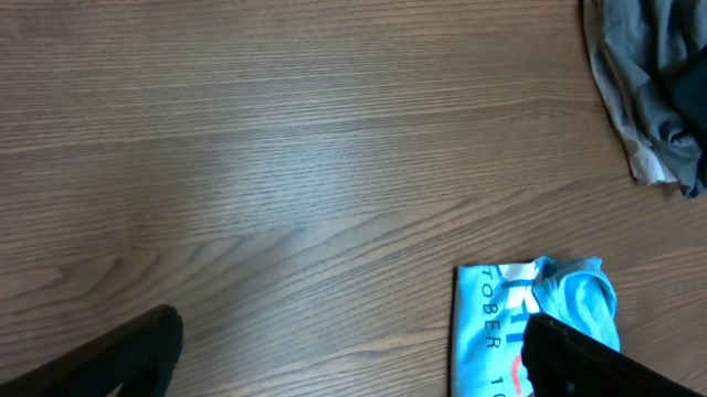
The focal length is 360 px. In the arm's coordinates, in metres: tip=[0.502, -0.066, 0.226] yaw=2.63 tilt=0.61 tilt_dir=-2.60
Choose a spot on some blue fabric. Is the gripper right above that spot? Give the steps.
Blue fabric: pixel (502, 293)
Where the gripper would land: (266, 253)
Error right in the image ≈ 0.230 m
Error up in the image ≈ -0.044 m
Image right, in the arm's axes = (cos(yaw), sin(yaw)) = (cos(2.63), sin(2.63)) = (-0.872, 0.490)
Image up, in the arm's axes = (-sin(yaw), cos(yaw)) = (-0.490, -0.872)
Move = error right * image right + error up * image up = 0.230 * (-0.872, 0.490) + (-0.044) * (-0.490, -0.872) = (-0.179, 0.151) m
Target = tip + move = (0.502, -0.066) + (-0.179, 0.151) = (0.323, 0.085) m
Length of the move = sqrt((-0.179)^2 + 0.151^2) = 0.234 m
Lined up (within 0.02 m)? 0.234 >= 0.02, so no
